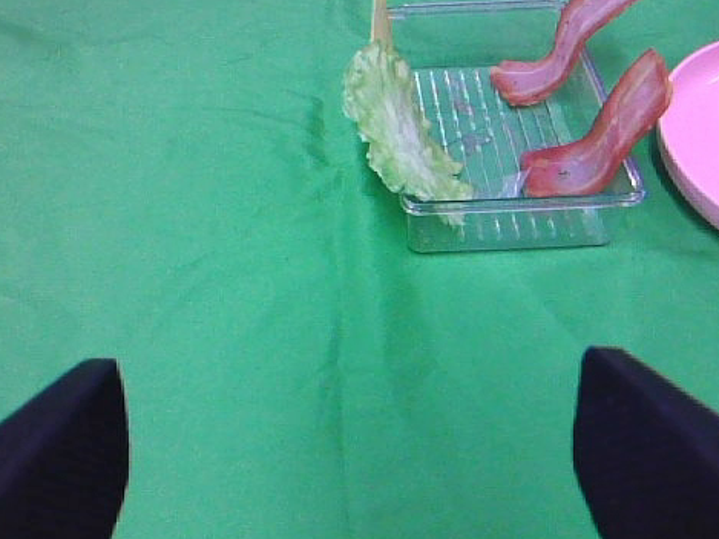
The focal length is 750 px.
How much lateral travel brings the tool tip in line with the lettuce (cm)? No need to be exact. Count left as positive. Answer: -4
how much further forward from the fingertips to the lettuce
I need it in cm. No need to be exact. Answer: 30
